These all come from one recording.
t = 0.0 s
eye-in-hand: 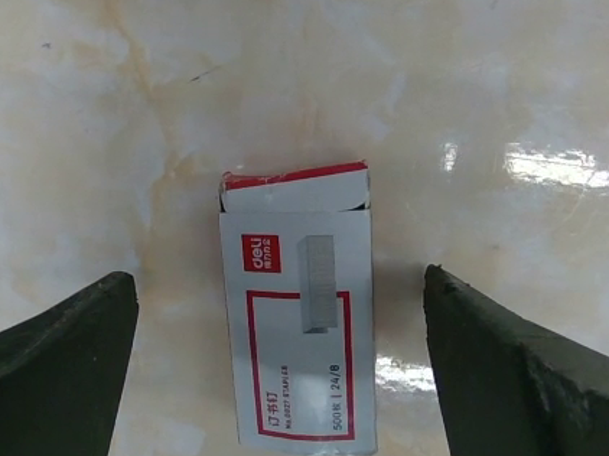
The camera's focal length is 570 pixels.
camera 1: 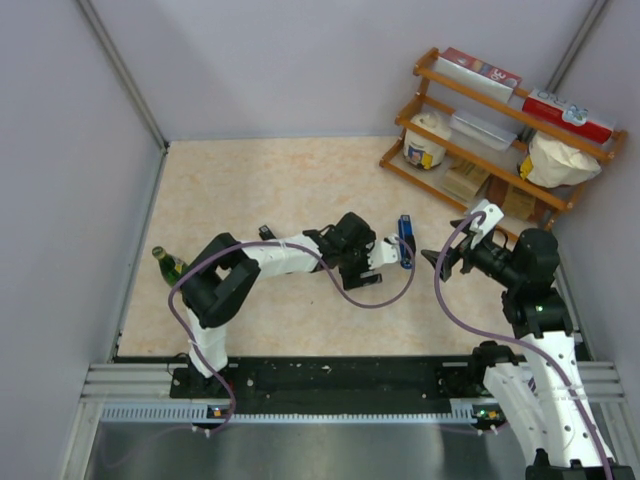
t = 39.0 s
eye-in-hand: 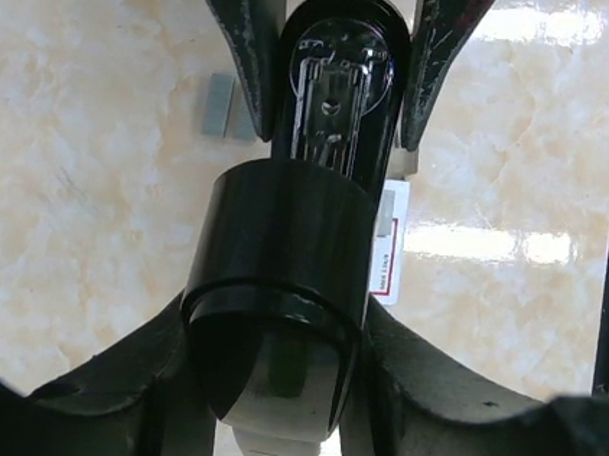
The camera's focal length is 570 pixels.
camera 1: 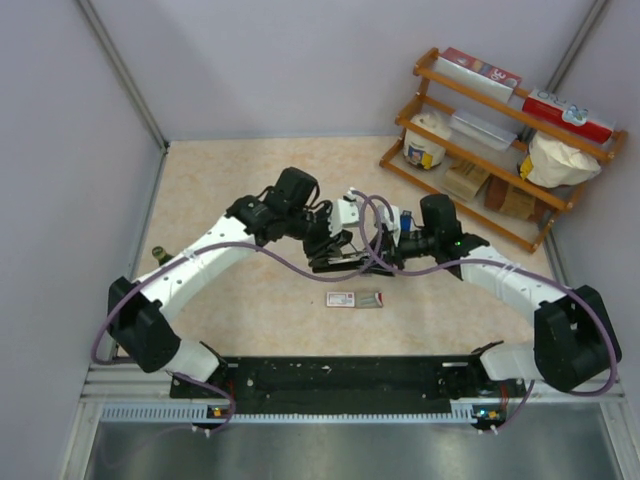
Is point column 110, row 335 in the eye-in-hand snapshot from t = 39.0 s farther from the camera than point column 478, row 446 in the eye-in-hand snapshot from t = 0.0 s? Yep
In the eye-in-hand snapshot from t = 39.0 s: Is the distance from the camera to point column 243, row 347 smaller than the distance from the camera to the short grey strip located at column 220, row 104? Yep
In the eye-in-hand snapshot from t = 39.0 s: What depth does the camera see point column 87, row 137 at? 32.1 cm
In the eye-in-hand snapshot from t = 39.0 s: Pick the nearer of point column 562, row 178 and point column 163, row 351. Point column 163, row 351
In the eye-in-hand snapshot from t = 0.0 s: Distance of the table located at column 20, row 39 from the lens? 15.0 cm
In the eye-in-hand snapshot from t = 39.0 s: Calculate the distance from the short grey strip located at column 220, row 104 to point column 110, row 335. 15.1 cm
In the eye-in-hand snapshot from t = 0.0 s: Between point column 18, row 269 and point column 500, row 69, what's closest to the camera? Point column 500, row 69
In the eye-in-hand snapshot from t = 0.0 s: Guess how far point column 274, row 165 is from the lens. 15.1 cm
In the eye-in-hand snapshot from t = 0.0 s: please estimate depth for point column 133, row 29 14.6 cm
